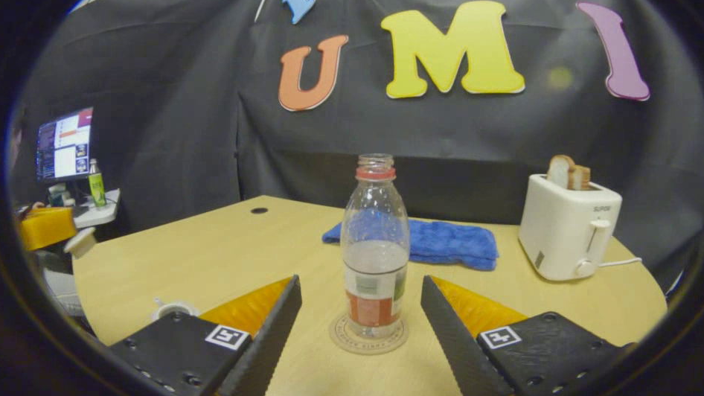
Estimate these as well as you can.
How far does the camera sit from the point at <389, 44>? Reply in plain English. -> It's 546 mm away.
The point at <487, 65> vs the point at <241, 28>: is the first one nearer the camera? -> Yep.
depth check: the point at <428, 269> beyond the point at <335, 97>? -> Nope.
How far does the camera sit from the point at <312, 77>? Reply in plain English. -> 741 mm.
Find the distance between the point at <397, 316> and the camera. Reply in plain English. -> Approximately 231 mm.
